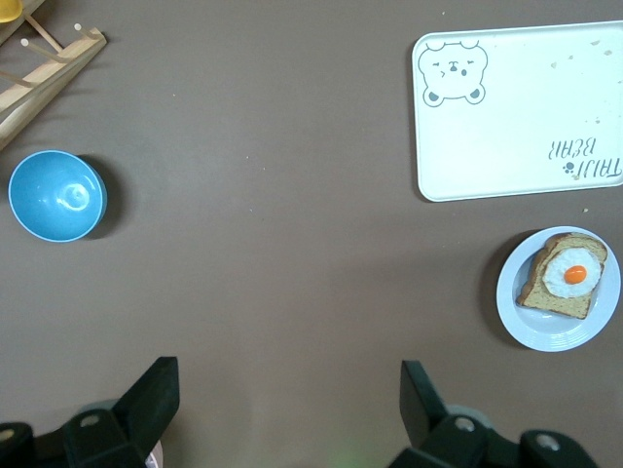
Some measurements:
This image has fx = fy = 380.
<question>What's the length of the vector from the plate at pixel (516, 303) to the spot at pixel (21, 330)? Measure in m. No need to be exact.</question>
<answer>About 0.84 m.</answer>
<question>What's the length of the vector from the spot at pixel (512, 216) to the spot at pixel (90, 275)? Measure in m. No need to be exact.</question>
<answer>About 0.72 m.</answer>
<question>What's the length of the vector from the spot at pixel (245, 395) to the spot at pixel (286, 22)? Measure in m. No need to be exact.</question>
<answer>About 0.62 m.</answer>
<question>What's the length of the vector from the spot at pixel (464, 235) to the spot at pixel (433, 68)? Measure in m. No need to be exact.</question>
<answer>About 0.28 m.</answer>
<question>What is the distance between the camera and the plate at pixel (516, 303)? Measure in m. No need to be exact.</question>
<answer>About 0.65 m.</answer>
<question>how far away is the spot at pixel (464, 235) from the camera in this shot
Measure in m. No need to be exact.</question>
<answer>About 0.65 m.</answer>
